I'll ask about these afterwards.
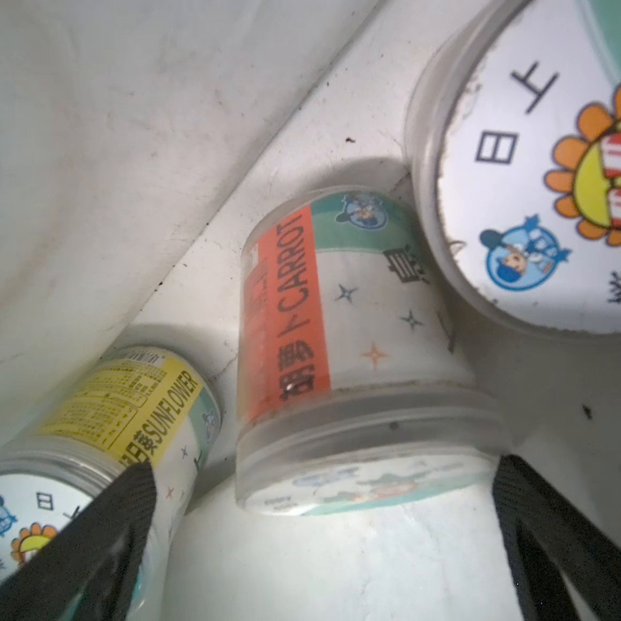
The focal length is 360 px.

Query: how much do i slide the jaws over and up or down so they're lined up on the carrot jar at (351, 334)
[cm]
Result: 0.6 to the right, then 3.6 up
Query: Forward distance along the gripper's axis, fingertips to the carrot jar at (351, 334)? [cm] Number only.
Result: 1.6
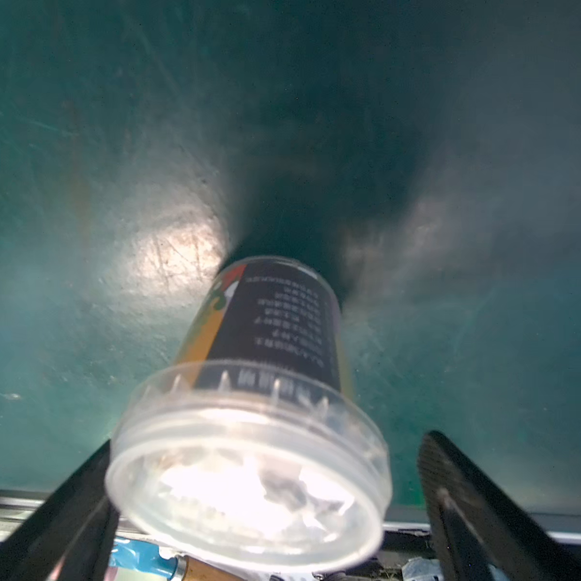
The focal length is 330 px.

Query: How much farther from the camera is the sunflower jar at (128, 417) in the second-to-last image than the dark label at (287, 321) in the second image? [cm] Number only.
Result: 7.2
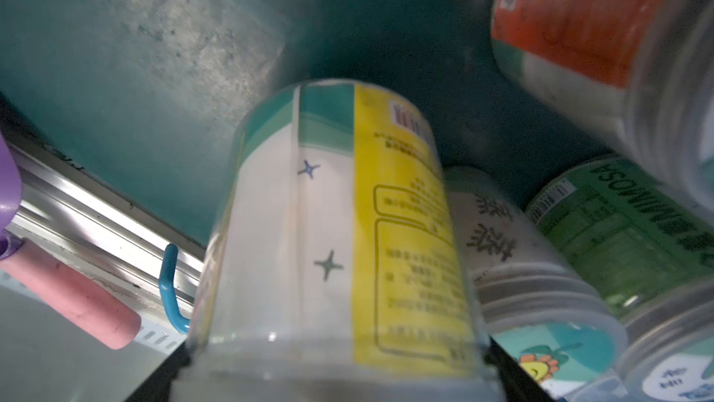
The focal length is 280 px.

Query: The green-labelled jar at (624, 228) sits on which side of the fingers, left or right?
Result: right
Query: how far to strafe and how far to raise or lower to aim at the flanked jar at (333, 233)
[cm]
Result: 0.2 to the left, then 4.9 up
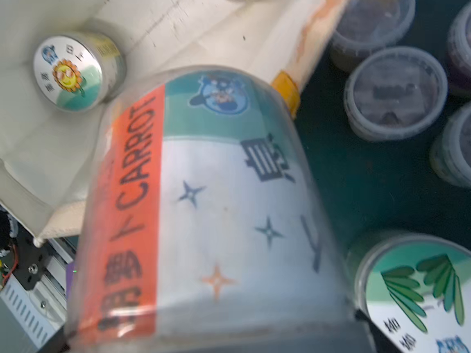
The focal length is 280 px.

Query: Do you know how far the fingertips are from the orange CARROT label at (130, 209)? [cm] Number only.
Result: 5.4
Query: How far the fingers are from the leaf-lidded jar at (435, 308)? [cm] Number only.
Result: 17.1
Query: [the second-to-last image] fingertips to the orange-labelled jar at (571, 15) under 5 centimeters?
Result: no
